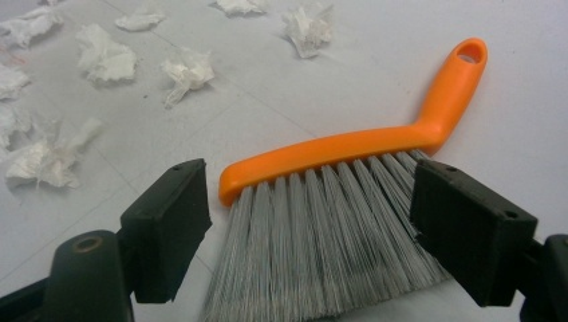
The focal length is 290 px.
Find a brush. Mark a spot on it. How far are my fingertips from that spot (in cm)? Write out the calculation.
Where the fingertips would meet: at (306, 177), depth ≈ 11.2 cm
Brush: at (324, 256), depth ≈ 11.9 cm
Ahead = object depth - fingertip depth = 11.9 - 11.2 = 0.7 cm
Right of the fingertips ≈ 0.8 cm
Down from the fingertips ≈ 3.3 cm
Distance = √(ahead² + right² + down²) = √(0.7² + 0.8² + 3.3²) = 3.5 cm
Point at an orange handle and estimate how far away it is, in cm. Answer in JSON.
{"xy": [347, 146], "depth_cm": 14.6}
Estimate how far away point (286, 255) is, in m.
0.104
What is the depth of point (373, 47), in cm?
22.0
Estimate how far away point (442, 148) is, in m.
0.169
